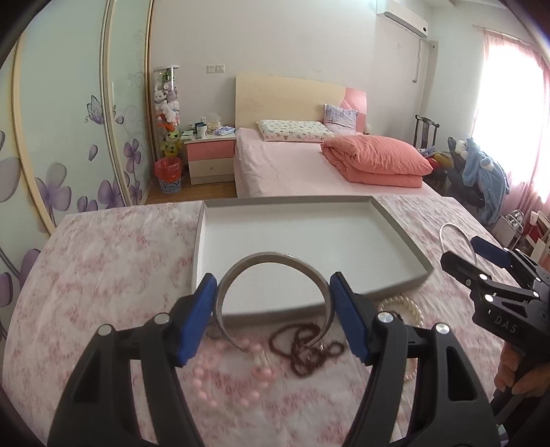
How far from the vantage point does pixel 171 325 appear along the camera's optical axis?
68mm

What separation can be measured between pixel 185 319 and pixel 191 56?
7.417 ft

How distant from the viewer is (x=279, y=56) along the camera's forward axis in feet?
5.326

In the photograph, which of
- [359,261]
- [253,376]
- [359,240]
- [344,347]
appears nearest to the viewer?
[253,376]

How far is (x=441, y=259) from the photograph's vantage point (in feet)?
0.445

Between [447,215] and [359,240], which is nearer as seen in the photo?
[359,240]

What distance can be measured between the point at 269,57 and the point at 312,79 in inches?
20.34

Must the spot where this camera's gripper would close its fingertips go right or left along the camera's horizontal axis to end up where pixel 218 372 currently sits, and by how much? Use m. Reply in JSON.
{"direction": "left", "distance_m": 0.054}

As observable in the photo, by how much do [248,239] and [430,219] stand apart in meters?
0.435

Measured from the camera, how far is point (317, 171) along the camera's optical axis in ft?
4.269

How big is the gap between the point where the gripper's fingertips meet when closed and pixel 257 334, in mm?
112

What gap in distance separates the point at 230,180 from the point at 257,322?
1.902 m

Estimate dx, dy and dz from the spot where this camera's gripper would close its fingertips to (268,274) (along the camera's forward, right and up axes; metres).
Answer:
(0.139, -0.007, -0.030)

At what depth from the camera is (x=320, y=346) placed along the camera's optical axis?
0.194 metres

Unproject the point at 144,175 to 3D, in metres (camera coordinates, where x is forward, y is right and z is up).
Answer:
(1.668, -1.204, 0.455)

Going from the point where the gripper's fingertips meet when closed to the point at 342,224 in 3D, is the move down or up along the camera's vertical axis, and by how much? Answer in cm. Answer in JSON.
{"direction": "up", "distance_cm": 3.4}

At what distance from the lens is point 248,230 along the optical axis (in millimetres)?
334

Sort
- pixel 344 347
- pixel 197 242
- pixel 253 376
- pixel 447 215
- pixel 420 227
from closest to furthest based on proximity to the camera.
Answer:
pixel 253 376, pixel 344 347, pixel 197 242, pixel 420 227, pixel 447 215

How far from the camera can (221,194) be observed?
5.914ft

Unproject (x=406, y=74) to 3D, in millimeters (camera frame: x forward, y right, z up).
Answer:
(1870, 1788, 2025)

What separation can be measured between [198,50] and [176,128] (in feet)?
2.736

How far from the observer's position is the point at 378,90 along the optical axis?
6.579 feet

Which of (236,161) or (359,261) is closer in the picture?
(359,261)

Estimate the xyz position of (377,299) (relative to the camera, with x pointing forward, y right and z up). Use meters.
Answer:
(0.234, 0.132, -0.095)

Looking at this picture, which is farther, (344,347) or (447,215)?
(447,215)

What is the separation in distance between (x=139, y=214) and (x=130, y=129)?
1.483m

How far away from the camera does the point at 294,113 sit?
1.970m
